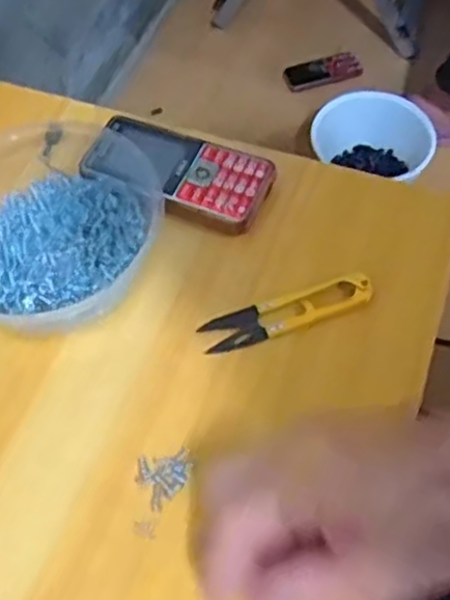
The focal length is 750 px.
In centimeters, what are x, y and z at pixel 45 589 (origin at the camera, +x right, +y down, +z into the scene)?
(-9.0, 14.2, 39.9)

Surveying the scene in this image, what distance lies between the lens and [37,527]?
1.352 feet

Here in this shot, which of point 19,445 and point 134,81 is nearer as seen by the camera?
point 19,445

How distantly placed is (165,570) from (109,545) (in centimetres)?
3.2

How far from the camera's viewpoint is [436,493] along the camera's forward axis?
316 millimetres

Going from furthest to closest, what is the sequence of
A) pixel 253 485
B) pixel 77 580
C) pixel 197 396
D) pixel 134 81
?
pixel 134 81
pixel 197 396
pixel 77 580
pixel 253 485

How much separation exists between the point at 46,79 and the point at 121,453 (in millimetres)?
755

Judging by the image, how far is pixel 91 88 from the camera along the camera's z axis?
1148mm

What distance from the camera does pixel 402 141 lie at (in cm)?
112.7

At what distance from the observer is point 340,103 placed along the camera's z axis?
108.2 cm

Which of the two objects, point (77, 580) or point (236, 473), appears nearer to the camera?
point (236, 473)

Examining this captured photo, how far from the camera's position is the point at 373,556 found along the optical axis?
323 mm

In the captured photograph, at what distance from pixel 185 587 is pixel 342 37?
114.4cm

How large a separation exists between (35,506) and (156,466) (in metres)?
0.066

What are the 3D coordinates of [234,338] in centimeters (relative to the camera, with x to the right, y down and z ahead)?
(0.6, 2.2, 45.4)

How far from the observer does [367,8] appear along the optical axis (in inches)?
55.84

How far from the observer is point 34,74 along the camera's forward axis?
1.016 metres

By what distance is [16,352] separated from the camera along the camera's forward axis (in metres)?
0.460

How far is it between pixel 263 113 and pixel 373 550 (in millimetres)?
1018

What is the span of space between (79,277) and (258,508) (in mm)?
198

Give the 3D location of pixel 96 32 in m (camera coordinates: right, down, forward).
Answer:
(-0.211, -0.437, 1.182)

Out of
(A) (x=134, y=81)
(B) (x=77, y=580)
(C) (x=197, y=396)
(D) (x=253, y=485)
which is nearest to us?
(D) (x=253, y=485)

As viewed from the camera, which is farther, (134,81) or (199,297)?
(134,81)
